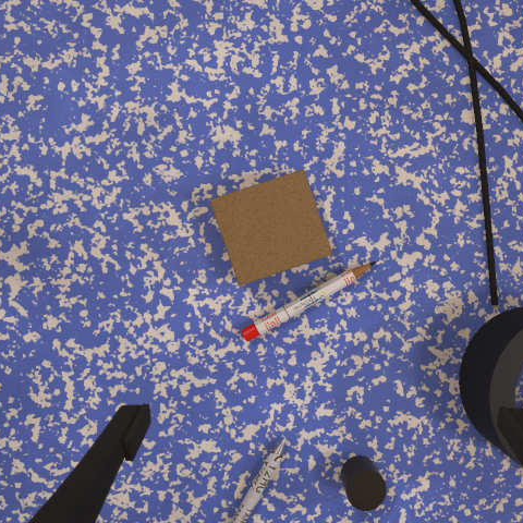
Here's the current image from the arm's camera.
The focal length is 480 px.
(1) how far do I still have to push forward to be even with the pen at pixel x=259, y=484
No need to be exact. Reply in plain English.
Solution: 6 inches.
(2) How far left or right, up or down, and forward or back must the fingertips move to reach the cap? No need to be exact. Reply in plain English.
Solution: 1 inch right, 6 inches down and 5 inches forward.
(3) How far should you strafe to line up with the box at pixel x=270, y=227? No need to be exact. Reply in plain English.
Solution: I'd say 1 inch left.
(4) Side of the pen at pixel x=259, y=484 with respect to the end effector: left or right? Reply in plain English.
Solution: Left!
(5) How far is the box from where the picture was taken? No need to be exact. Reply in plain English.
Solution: Approximately 12 inches.
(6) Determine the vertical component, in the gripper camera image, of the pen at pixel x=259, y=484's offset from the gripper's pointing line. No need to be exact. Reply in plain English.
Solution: 6 inches down in the tool frame.
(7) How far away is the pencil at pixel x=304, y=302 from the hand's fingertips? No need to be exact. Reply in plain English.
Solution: Looks like 8 inches.
